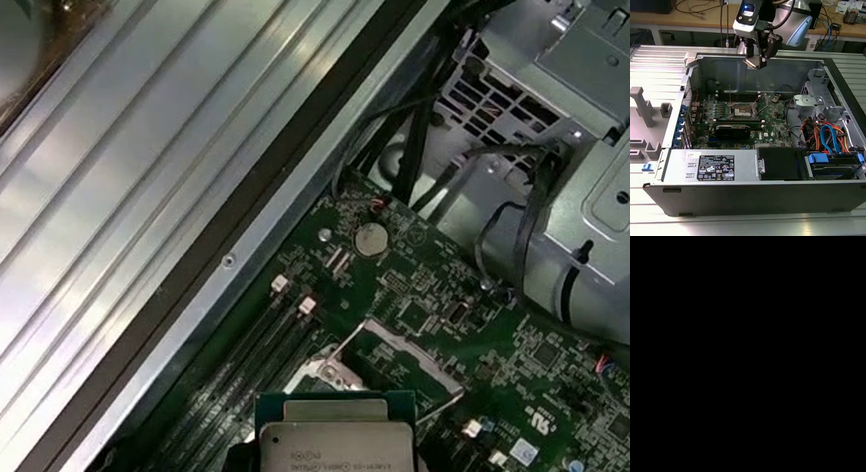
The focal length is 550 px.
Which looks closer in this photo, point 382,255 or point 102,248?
point 382,255

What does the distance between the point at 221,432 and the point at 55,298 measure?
145mm

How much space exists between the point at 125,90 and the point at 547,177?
27.3 cm

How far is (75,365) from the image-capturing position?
35.7 cm

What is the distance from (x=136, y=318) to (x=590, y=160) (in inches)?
8.34

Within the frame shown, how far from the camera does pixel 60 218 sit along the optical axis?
365 mm

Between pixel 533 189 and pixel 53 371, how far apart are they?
314 millimetres

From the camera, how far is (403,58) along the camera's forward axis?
7.63 inches

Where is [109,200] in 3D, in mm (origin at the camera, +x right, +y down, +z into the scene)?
(-139, -24, 366)

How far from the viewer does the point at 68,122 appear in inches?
14.53

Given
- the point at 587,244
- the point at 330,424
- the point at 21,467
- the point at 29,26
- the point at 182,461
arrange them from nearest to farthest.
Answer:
the point at 330,424 < the point at 21,467 < the point at 587,244 < the point at 182,461 < the point at 29,26

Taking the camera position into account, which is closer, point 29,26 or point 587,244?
point 587,244

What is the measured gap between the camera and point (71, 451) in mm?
179

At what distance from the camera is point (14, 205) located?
0.364 metres

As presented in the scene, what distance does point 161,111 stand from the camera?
1.217ft

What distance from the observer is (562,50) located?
10.36 inches

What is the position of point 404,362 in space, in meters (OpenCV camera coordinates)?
(0.053, 0.075, 0.329)

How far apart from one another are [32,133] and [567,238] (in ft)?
1.107

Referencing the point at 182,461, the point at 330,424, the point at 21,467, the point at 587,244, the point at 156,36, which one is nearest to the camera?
the point at 330,424

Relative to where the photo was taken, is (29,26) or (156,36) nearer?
(29,26)

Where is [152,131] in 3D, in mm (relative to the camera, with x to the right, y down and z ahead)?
(-111, -72, 370)

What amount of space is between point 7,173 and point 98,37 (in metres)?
0.113

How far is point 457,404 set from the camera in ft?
1.072
